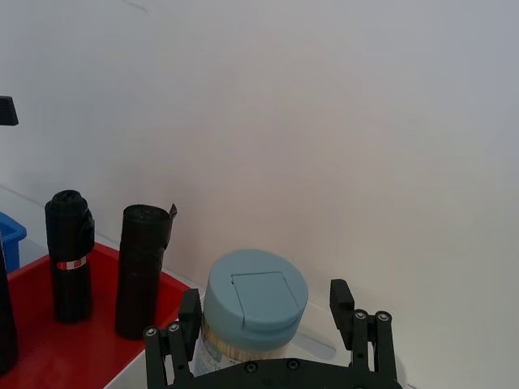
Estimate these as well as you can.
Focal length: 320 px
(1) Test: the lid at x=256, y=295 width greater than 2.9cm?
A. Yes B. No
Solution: A. Yes
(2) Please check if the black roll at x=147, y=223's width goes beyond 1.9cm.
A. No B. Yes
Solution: B. Yes
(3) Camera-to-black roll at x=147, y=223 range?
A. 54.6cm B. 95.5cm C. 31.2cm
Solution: C. 31.2cm
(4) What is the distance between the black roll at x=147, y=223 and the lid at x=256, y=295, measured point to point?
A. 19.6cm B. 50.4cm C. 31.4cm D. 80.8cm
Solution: A. 19.6cm
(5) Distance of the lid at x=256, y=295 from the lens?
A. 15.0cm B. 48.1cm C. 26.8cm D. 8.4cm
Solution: A. 15.0cm
